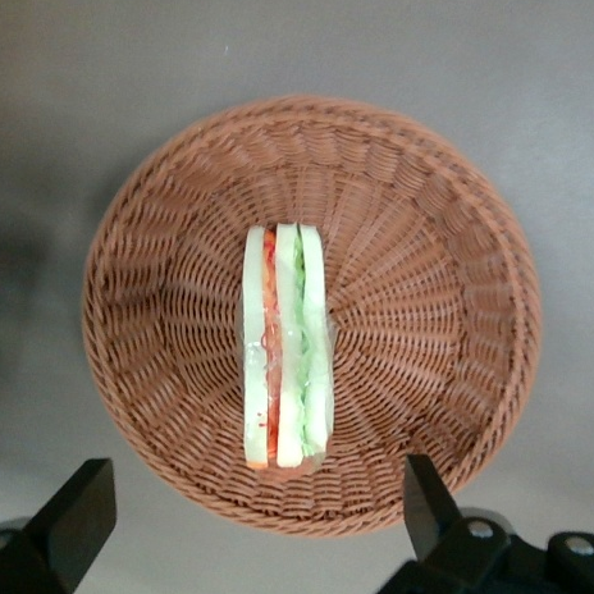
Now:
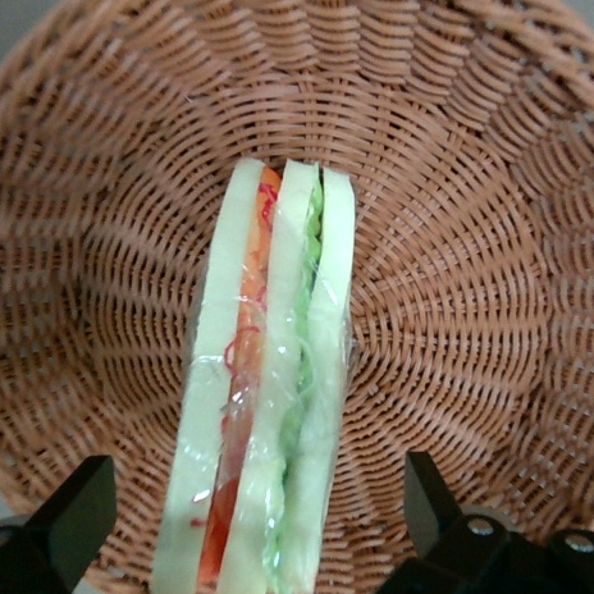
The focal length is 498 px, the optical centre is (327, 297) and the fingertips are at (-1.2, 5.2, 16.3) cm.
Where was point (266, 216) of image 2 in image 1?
[271, 261]
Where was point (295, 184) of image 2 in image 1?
[284, 238]
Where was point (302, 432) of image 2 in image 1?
[308, 374]
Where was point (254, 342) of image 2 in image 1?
[275, 332]
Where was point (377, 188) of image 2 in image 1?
[335, 229]
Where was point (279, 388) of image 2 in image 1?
[292, 353]
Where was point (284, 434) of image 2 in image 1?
[299, 377]
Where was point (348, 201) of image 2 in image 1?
[317, 243]
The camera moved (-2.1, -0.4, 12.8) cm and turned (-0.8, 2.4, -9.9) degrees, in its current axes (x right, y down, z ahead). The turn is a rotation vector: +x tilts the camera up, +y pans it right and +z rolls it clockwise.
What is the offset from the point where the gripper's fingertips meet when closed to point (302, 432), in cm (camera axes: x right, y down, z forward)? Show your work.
Match in image 1: (308, 374)
Lens distortion: small
Corrected for the turn = (308, 374) rotated by (0.8, -2.4, 9.9) degrees = (275, 361)
Disparity in y = 361 - 432 = -71 px
Pixels from centre = 361 - 297 = 64 px
Depth = (focal length · move down - pixels from centre · move ahead) / disparity = (498 · (-0.4) - 64 · 12.8) / (-71) = (-199.2 - 819.2) / (-71) = -1018.4 / (-71) = 14.3 cm
Right of the camera = (x - centre x) · depth / focal length = (302 - 327) · 14.3 / 498 = -0.7 cm
Down from the camera = (y - centre y) · depth / focal length = (432 - 297) · 14.3 / 498 = 3.9 cm
From the fingertips = (right, down, depth) - fingertips = (-0.7, 3.9, 14.3) - (-1.2, 5.2, 16.3) = (0.5, -1.3, -2.0) cm
Is that point where the fingertips would close? maybe
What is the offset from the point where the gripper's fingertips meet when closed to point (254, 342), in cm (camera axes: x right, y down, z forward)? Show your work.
Match in image 1: (275, 332)
Lens distortion: small
Corrected for the turn = (275, 332) rotated by (0.8, -2.4, 9.9) degrees = (249, 314)
Disparity in y = 314 - 342 = -28 px
Pixels from centre = 314 - 297 = 17 px
Depth = (focal length · move down - pixels from centre · move ahead) / disparity = (498 · (-0.4) - 17 · 12.8) / (-28) = (-199.2 - 217.6) / (-28) = -416.8 / (-28) = 14.9 cm
Right of the camera = (x - centre x) · depth / focal length = (254 - 327) · 14.9 / 498 = -2.2 cm
Down from the camera = (y - centre y) · depth / focal length = (342 - 297) · 14.9 / 498 = 1.3 cm
From the fingertips = (right, down, depth) - fingertips = (-2.2, 1.3, 14.9) - (-1.2, 5.2, 16.3) = (-1.0, -3.9, -1.4) cm
Is that point where the fingertips would close? no
